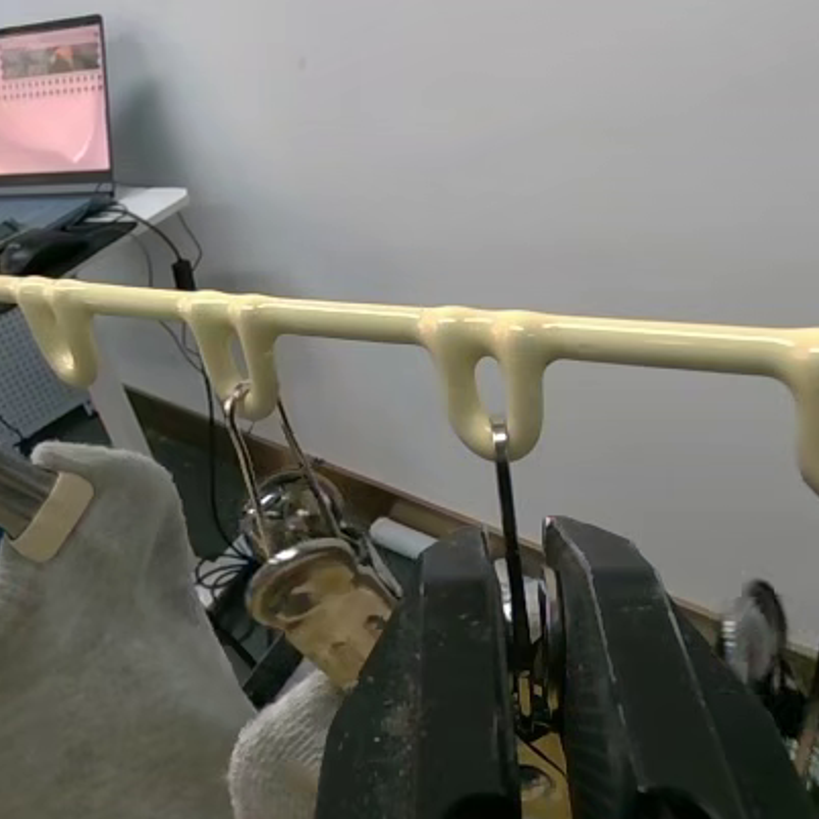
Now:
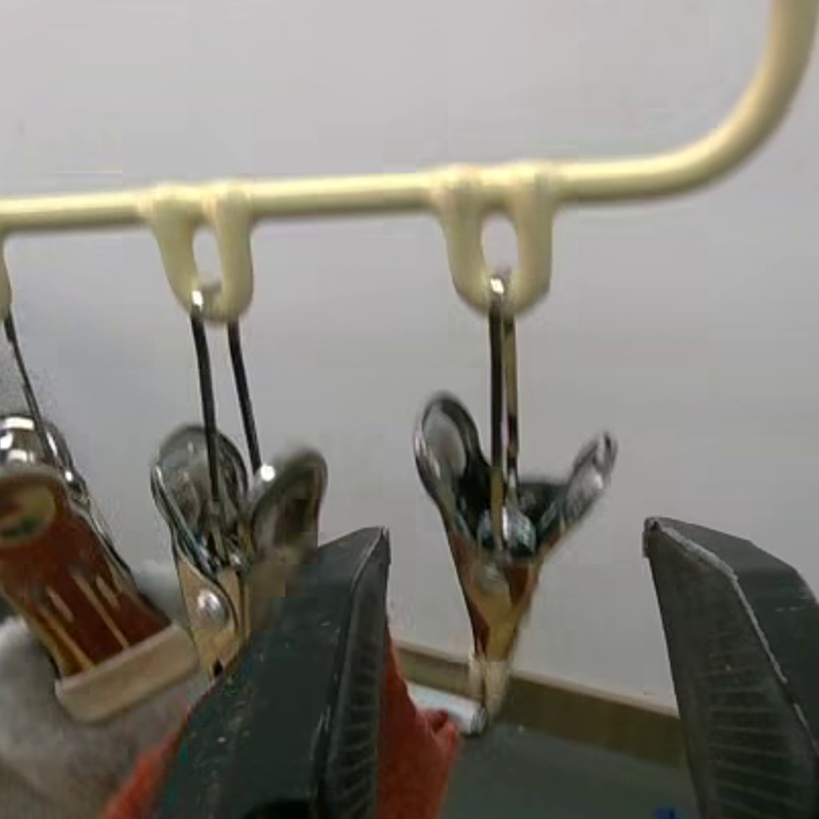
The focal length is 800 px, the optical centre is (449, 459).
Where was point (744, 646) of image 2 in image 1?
on the gripper
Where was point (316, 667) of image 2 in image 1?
on the gripper
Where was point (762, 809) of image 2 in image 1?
on the gripper
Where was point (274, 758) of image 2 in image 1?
on the gripper
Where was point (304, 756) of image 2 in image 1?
on the gripper
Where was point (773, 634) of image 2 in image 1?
on the gripper
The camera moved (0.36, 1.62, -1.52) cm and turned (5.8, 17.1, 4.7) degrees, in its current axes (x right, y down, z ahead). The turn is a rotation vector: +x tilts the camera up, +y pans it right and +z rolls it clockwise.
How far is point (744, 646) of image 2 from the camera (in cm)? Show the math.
Same point in image 1: it moves with the camera, so can't triangulate
Estimated depth: about 7.5 cm
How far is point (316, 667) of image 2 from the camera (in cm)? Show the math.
Same point in image 1: it moves with the camera, so can't triangulate
Estimated depth: about 7.0 cm
